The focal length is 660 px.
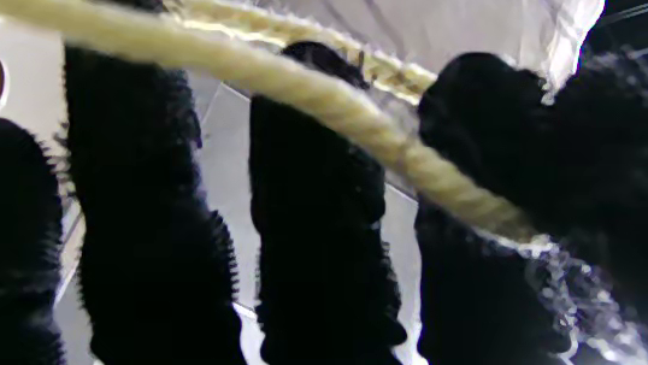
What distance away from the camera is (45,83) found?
0.453 metres

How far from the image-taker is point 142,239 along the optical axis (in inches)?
3.57

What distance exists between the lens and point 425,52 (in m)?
0.707

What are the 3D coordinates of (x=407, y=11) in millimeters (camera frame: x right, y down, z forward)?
(87, -181, 693)

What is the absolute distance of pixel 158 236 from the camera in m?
0.091

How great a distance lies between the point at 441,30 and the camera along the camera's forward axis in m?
0.724

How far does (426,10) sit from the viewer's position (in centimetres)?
71.3

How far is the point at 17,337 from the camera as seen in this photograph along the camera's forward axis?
0.092m

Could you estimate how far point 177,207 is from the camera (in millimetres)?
92

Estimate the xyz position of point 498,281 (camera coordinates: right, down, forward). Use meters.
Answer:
(0.026, 0.015, 0.103)

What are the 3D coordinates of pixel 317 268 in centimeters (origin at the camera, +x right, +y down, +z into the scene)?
(-0.1, 1.3, 9.8)

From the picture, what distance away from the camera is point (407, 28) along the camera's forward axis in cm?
69.0
